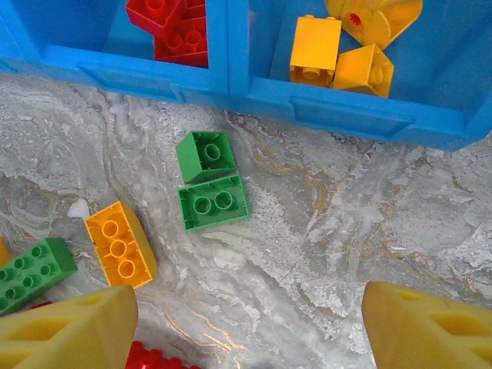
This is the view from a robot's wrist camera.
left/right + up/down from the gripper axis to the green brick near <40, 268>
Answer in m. 0.156 m to the left, 0.081 m down.
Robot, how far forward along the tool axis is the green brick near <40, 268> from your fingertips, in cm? 10.7 cm.
